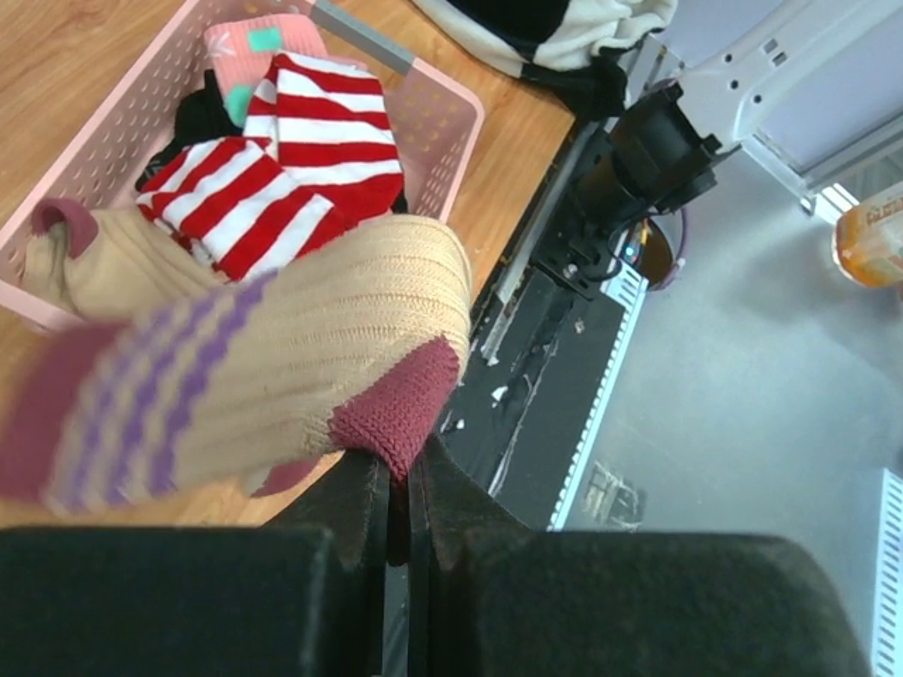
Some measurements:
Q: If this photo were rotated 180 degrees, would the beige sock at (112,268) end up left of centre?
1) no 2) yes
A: 1
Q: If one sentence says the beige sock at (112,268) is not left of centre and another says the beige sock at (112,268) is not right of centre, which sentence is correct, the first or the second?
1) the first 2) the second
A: 2
